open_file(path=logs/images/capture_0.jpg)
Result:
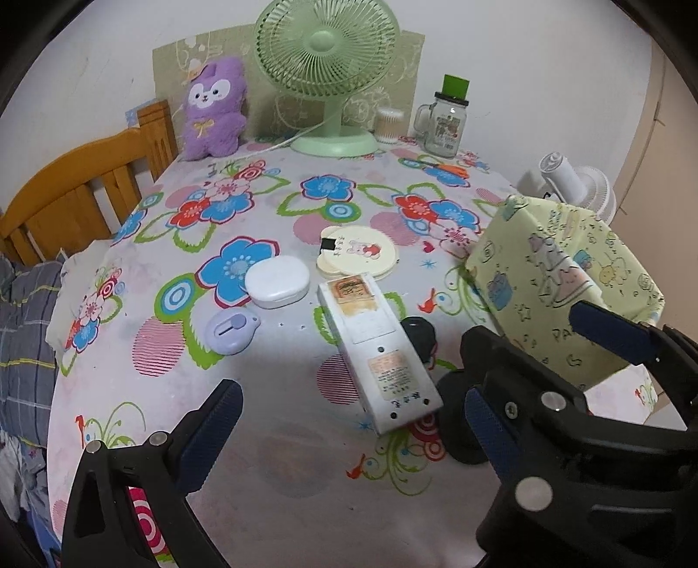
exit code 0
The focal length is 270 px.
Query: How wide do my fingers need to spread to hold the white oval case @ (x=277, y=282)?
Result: Approx. 53 millimetres
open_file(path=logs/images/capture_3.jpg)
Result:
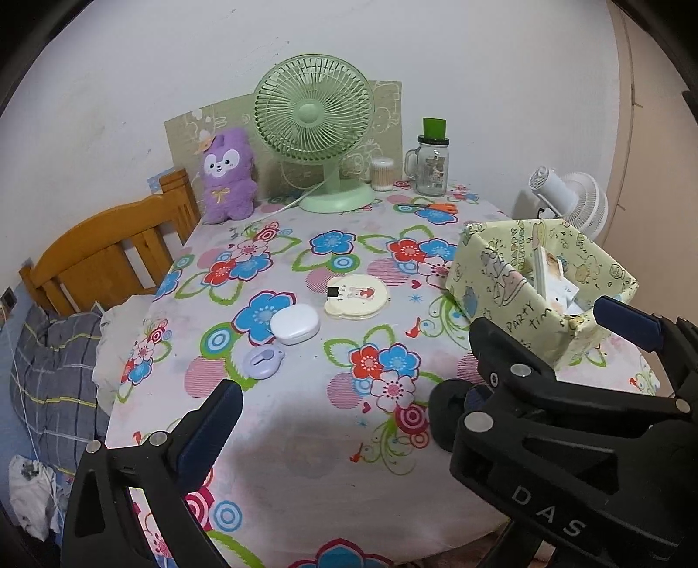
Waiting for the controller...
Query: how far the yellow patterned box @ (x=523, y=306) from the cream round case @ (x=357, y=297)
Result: Approx. 187 millimetres
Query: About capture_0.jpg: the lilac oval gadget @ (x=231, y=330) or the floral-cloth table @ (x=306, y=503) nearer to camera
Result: The floral-cloth table
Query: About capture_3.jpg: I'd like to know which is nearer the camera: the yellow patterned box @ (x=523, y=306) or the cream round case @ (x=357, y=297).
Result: The yellow patterned box
